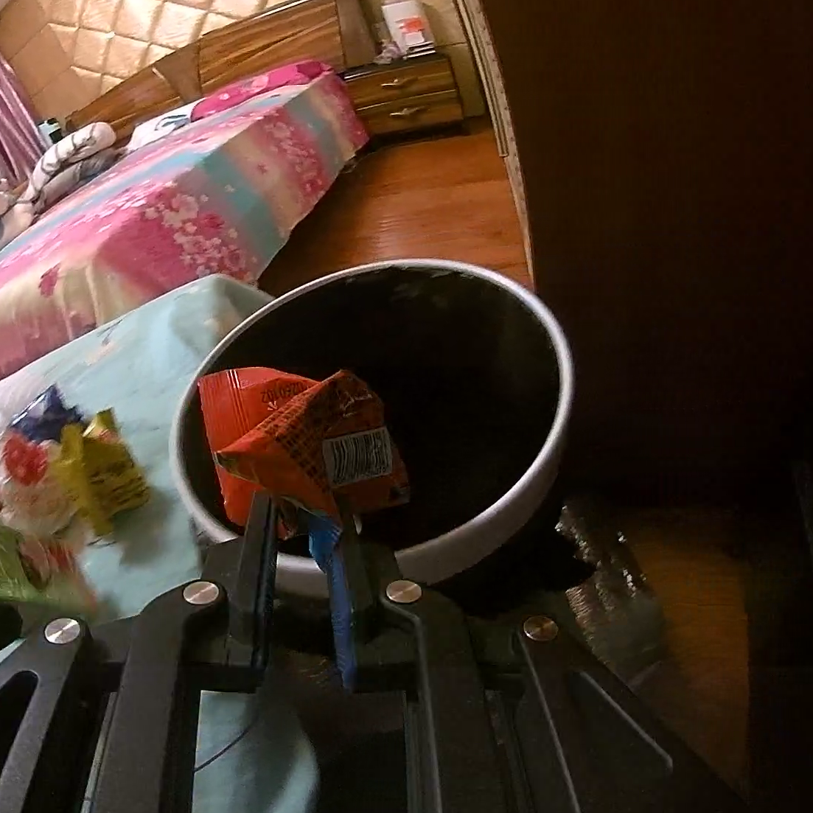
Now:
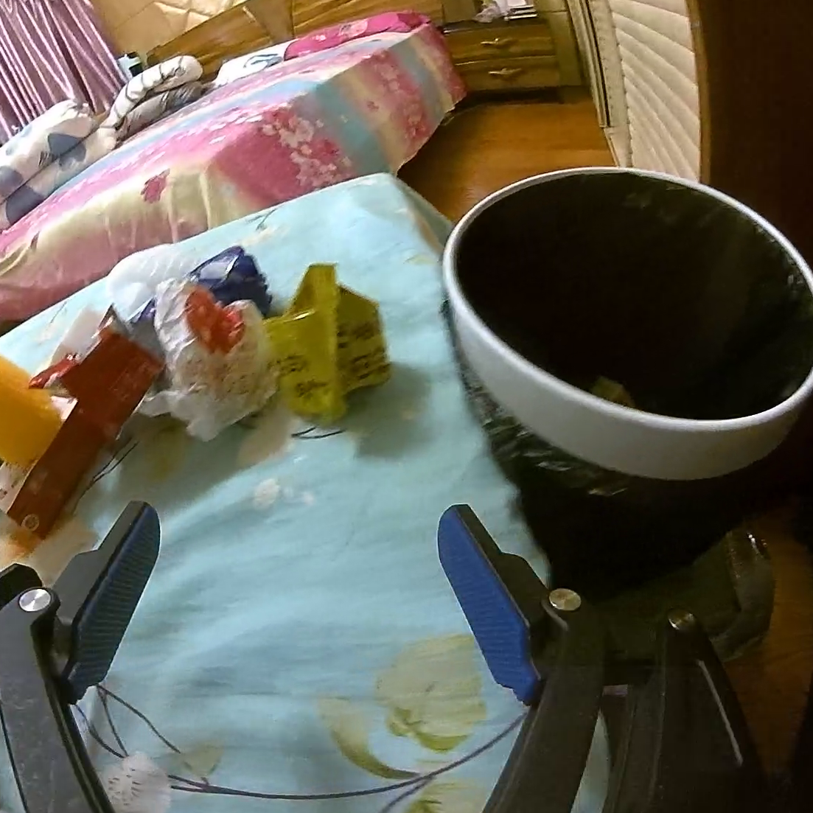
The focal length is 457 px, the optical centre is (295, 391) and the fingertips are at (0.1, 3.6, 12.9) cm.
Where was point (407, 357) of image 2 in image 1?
[163, 481]
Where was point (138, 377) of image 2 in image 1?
out of view
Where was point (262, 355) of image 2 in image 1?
[60, 485]
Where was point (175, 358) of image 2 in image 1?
[1, 491]
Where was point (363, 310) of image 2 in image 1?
[113, 453]
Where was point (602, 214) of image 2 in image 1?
[374, 308]
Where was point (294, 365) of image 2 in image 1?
[74, 496]
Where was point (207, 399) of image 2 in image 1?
[25, 520]
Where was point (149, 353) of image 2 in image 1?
out of view
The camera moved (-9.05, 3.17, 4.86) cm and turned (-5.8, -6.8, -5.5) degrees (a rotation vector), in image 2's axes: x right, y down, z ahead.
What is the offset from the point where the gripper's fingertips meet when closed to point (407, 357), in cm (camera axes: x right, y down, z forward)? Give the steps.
Same point in image 1: (163, 481)
Lens distortion: small
Without the rotation = (163, 481) rotated by (5.8, 6.8, 5.5) degrees = (216, 422)
Parallax in x = 216 - 407 = -191 px
Pixels from centre = 216 - 295 = -79 px
Depth = (focal length * move right - pixels from centre * move ahead) / parallax = (457 * (-9.05) - (-79) * 4.86) / (-191) = (-4135.85 - (-383.94)) / (-191) = -3751.91 / (-191) = 19.6 cm
Right of the camera ~ 5.0 cm
Down from the camera ~ -1.5 cm
Offset = (right, down, depth) - fingertips = (5.0, -1.5, 19.6) - (0.1, 3.6, 12.9) = (4.9, -5.1, 6.7) cm
Between the fingers? no
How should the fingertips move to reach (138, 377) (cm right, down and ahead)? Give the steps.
Same point in image 1: out of view, so can't triangulate
Depth ~ 19.0 cm
Right of the camera ~ -6.8 cm
Down from the camera ~ -0.6 cm
Offset = (right, down, depth) - fingertips = (-6.8, -0.6, 19.0) - (0.1, 3.6, 12.9) = (-6.9, -4.2, 6.1) cm
Between the fingers? no
